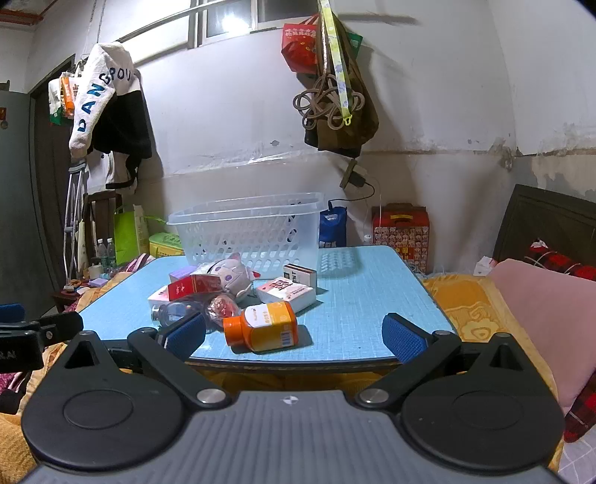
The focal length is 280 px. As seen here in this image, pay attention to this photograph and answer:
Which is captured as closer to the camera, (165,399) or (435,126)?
(165,399)

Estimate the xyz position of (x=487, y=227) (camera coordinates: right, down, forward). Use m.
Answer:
(0.954, -0.106, 1.135)

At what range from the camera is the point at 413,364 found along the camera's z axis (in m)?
0.069

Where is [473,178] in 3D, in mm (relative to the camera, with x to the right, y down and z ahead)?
(845, -332, 1087)

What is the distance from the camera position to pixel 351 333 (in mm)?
311

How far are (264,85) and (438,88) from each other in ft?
2.674

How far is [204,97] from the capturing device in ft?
3.873

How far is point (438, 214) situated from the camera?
1170 mm

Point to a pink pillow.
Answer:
(541, 317)

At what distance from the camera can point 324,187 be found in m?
1.228

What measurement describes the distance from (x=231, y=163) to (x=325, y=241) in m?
0.586

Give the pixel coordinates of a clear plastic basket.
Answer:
[253, 231]

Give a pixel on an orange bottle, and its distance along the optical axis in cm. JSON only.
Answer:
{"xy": [264, 325], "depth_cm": 27.9}

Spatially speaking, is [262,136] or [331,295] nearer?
[331,295]

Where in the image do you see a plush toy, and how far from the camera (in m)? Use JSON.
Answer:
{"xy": [233, 273], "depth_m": 0.388}

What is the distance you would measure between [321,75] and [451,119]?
638 mm

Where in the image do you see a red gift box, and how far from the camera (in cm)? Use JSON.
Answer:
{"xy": [400, 232], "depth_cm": 118.0}

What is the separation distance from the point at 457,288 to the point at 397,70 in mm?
972

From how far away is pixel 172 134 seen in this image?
1.258 m

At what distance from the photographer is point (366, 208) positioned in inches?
48.15

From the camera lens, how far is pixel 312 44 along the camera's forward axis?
0.883m

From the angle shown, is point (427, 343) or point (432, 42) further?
point (432, 42)

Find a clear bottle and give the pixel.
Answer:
(178, 310)
